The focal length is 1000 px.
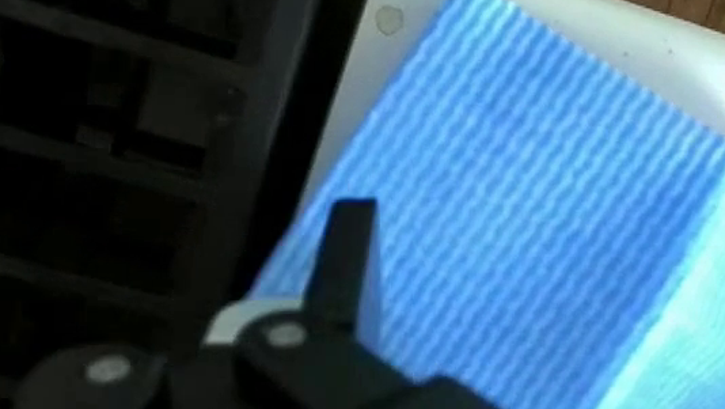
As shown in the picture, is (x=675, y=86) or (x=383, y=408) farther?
(x=675, y=86)

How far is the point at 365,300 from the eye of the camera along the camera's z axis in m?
0.137

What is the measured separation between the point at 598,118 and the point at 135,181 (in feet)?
0.613

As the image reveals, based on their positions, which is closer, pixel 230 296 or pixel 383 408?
pixel 383 408

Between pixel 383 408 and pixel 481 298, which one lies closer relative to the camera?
pixel 383 408

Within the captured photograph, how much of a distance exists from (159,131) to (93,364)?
1.125 feet

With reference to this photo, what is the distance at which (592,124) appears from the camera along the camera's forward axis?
39.0 centimetres

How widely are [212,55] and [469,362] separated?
0.164m

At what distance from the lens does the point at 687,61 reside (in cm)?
42.9

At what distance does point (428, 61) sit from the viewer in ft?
1.289

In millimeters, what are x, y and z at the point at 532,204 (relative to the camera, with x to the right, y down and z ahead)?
(69, 0, 396)

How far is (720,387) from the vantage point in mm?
425

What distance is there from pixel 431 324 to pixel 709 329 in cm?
11.3

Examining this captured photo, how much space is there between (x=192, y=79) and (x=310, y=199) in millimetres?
73

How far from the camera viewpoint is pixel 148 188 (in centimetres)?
41.1

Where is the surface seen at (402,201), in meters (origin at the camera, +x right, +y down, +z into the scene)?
(0.017, -0.001, 0.401)

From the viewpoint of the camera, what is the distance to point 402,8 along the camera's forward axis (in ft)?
1.389

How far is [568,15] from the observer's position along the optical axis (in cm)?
43.0

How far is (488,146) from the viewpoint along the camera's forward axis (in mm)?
395

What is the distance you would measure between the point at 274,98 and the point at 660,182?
158 millimetres

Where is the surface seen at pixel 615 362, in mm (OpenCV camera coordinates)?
(99, 61, 387)
